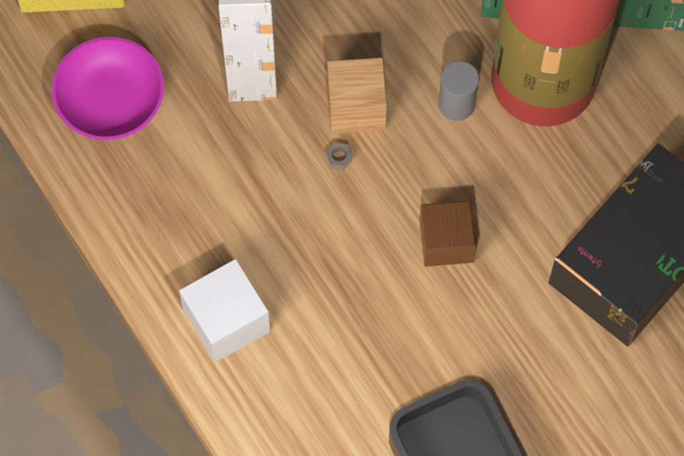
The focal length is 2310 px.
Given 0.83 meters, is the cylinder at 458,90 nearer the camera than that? no
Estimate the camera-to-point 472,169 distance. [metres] 1.89 meters
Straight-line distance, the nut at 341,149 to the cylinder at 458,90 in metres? 0.11 meters
